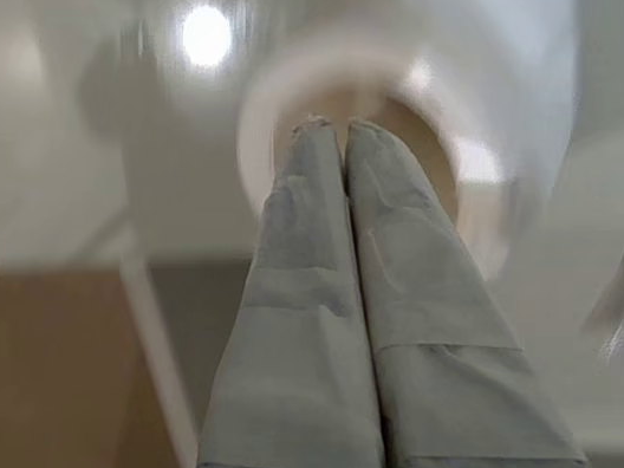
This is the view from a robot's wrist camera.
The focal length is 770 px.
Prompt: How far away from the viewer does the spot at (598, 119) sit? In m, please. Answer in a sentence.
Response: The spot at (598, 119) sits 0.456 m from the camera.

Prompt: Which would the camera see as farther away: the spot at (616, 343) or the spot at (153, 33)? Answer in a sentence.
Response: Given the spot at (616, 343) and the spot at (153, 33), the farther one from the lens is the spot at (616, 343).

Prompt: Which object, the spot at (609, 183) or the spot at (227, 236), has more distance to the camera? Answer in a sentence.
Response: Comparing the spot at (227, 236) and the spot at (609, 183), the more distant object is the spot at (609, 183).

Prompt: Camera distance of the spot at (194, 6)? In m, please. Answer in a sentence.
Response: The spot at (194, 6) has a depth from the camera of 0.282 m.

